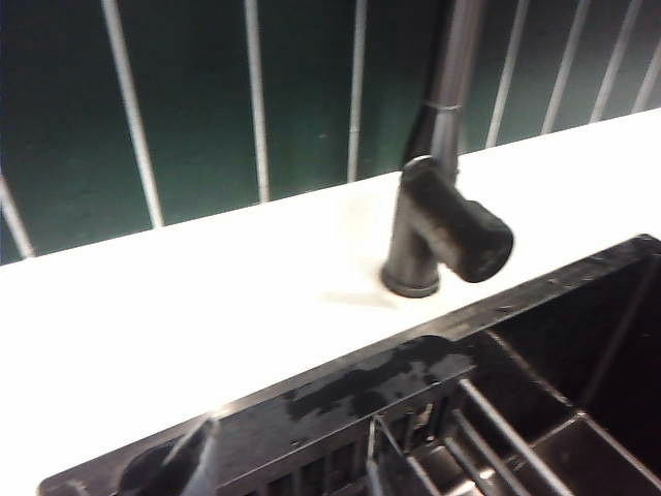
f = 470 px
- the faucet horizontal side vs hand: Right.
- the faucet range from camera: 28.7 cm.
